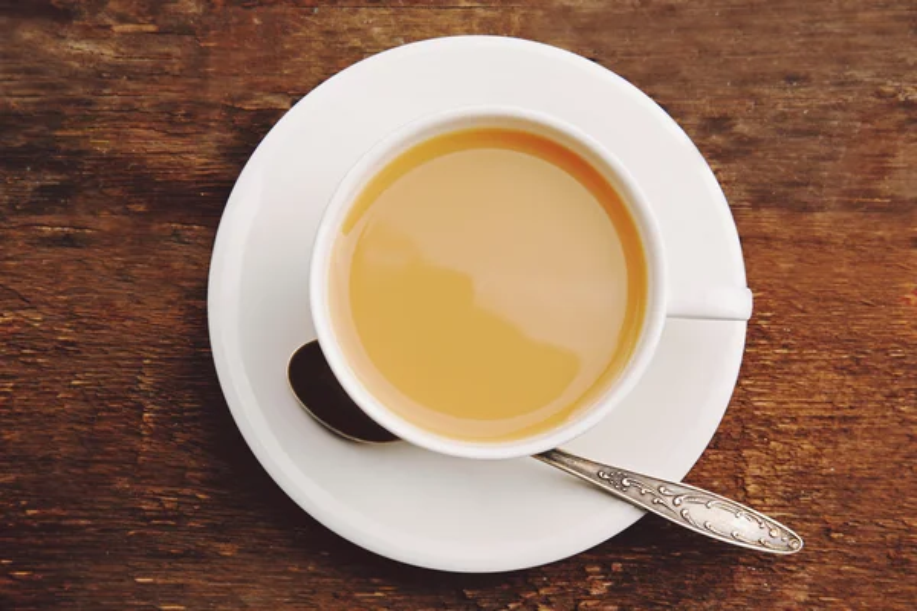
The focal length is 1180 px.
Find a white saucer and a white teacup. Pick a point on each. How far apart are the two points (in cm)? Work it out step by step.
White saucer: pixel (414, 477), depth ≈ 34.1 cm
White teacup: pixel (653, 257), depth ≈ 31.5 cm
Gap in the image plane ≈ 9.0 cm
Depth gap = 34.1 − 31.5 = 2.6 cm
Straight-line distance = √(gap in the image plane² + depth gap²) = √(9.0² + 2.6²) = 9.4 cm
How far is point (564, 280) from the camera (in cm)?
32.9
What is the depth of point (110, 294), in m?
0.38
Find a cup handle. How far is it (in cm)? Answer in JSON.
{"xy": [711, 304], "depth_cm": 31.2}
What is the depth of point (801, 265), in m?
0.38
